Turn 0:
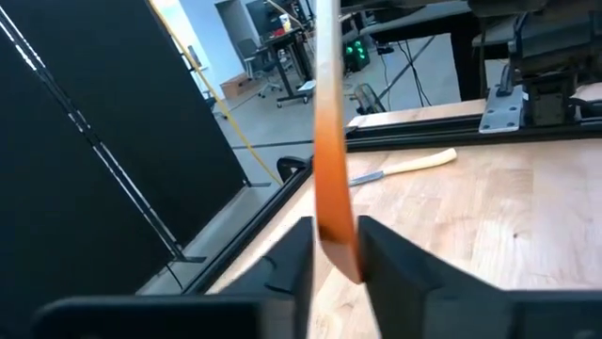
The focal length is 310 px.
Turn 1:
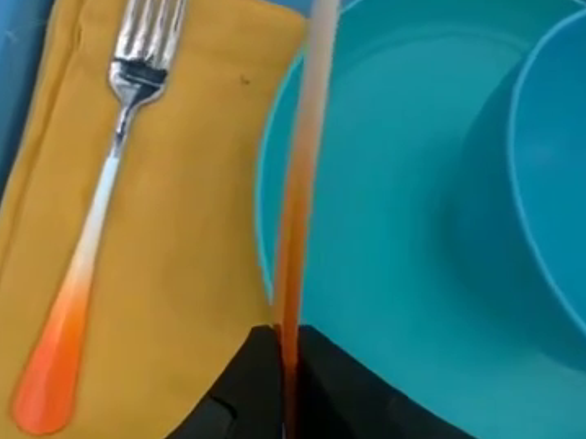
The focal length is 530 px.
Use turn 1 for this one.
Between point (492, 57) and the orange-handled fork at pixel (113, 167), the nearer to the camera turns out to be the orange-handled fork at pixel (113, 167).
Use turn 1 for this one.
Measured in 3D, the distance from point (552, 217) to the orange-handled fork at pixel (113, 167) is 0.20 m.
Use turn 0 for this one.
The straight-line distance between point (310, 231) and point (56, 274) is 2.04 m.
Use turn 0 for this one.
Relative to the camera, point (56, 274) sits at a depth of 1.58 m.
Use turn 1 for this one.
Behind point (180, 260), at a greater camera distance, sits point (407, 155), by 0.05 m.
